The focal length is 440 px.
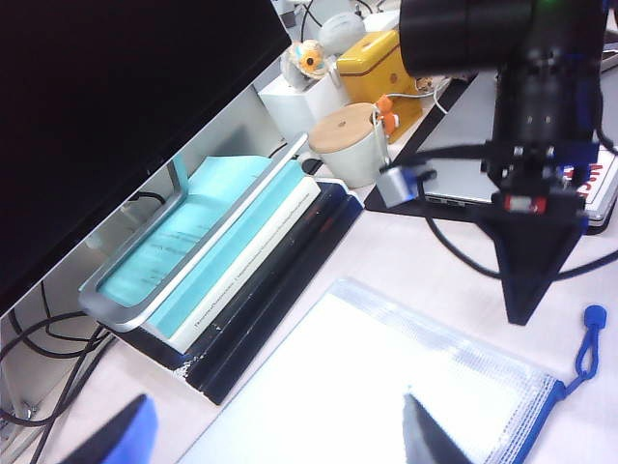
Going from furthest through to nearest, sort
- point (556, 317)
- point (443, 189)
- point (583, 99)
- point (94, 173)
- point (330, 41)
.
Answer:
point (330, 41) > point (443, 189) > point (94, 173) > point (556, 317) > point (583, 99)

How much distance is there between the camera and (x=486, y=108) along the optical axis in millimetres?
564

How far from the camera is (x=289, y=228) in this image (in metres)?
0.521

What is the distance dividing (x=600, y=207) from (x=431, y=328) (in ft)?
0.592

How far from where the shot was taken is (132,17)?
436 millimetres

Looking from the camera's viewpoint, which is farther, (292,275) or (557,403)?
(292,275)

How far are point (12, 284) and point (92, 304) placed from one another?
0.352ft

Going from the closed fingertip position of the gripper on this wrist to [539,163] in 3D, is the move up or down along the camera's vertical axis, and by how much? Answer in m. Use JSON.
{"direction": "up", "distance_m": 0.077}

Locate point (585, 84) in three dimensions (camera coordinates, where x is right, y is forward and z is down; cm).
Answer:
(14.6, 23.9, -8.1)

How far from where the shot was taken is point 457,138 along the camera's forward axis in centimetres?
54.5

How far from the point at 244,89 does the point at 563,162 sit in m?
0.402

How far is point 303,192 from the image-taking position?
0.536m

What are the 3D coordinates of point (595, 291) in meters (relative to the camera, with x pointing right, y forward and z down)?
(0.225, 0.356, 0.047)

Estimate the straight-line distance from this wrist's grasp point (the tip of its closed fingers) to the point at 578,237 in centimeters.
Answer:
20.6

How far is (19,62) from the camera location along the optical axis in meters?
0.369

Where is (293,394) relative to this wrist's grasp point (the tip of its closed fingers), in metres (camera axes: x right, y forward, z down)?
(-0.013, 0.313, 0.112)

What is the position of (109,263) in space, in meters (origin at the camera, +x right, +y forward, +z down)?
(-0.254, 0.538, 0.037)

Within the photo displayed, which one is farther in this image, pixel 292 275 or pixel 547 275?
pixel 292 275

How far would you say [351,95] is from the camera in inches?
25.20

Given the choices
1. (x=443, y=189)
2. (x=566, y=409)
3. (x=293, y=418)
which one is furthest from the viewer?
(x=443, y=189)

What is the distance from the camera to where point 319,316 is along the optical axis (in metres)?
0.466

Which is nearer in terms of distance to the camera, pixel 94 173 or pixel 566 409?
pixel 566 409

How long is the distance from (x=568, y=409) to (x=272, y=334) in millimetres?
281

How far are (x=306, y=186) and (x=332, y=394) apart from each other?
0.829 feet

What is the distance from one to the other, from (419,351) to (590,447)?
0.139 m

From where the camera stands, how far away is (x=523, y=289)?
0.263 m

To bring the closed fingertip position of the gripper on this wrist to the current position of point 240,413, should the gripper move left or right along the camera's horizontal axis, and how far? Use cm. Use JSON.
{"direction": "left", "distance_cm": 6.3}
